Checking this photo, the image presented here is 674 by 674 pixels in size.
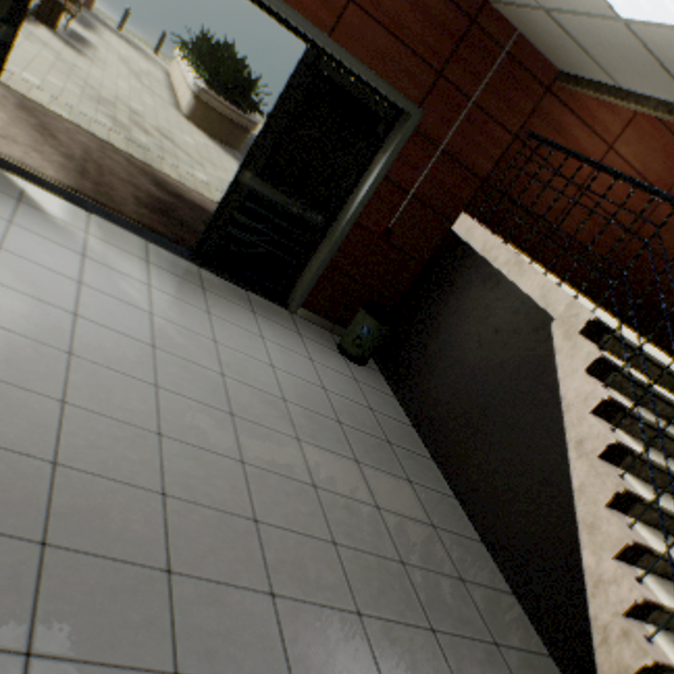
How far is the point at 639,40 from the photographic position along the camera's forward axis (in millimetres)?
4358

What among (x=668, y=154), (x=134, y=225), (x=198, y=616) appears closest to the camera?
(x=198, y=616)

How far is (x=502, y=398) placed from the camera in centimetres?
533

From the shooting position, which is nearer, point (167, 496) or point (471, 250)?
point (167, 496)

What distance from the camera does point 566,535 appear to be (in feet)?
13.9

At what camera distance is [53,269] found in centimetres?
463

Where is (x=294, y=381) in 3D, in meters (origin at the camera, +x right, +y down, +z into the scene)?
(-0.32, 0.38, 5.32)

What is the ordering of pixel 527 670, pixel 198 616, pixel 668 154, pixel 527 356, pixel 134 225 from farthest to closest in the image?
pixel 668 154 → pixel 134 225 → pixel 527 356 → pixel 527 670 → pixel 198 616

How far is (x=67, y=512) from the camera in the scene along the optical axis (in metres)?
2.75

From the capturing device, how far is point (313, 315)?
691 cm

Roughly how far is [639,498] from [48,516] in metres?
3.35

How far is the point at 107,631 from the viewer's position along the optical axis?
7.67 feet

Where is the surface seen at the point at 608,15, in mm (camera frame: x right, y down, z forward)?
(1745, -2016, 4334)

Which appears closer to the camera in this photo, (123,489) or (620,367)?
(123,489)

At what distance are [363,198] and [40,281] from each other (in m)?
3.12

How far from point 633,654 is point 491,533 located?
4.86 ft

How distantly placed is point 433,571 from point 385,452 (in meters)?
1.31

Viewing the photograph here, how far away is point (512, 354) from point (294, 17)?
10.6 feet

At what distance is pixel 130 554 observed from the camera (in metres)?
2.72

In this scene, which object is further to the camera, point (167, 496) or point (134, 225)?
point (134, 225)

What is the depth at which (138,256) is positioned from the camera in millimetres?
5733

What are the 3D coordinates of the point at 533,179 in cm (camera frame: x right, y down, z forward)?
(203, -156, 684)

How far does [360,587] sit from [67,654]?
1.61 meters
